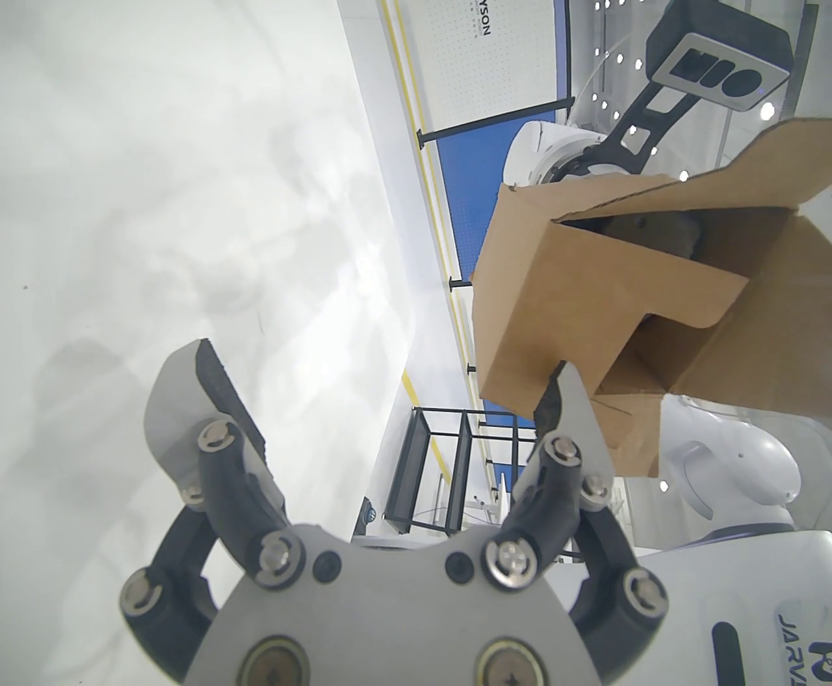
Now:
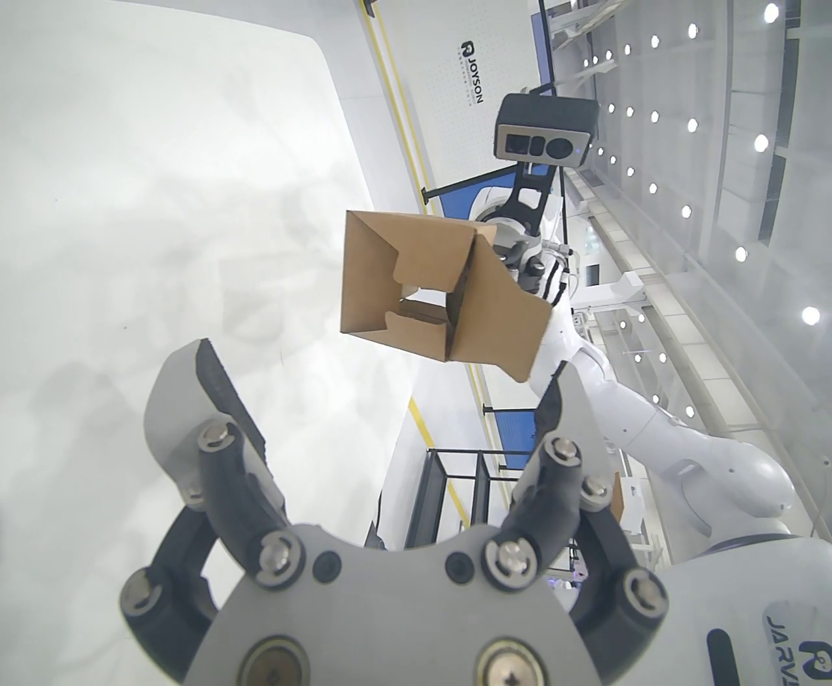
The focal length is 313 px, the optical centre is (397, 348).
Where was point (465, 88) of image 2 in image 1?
[471, 17]
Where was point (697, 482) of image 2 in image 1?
[702, 463]
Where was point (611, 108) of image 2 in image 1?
[619, 58]
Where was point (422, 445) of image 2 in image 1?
[408, 404]
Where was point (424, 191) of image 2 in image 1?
[419, 133]
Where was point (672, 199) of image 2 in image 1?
[674, 162]
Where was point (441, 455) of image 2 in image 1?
[425, 413]
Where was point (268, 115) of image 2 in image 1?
[246, 7]
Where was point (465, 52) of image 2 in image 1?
out of view
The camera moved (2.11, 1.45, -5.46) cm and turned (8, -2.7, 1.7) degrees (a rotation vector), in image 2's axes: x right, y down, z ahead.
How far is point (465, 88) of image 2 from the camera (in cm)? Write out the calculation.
Same point in image 1: (471, 17)
Lens distortion: too large to triangulate
Depth ~ 229.9 cm
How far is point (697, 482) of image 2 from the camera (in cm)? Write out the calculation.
Same point in image 1: (702, 463)
Lens distortion: too large to triangulate
Depth ~ 42.6 cm
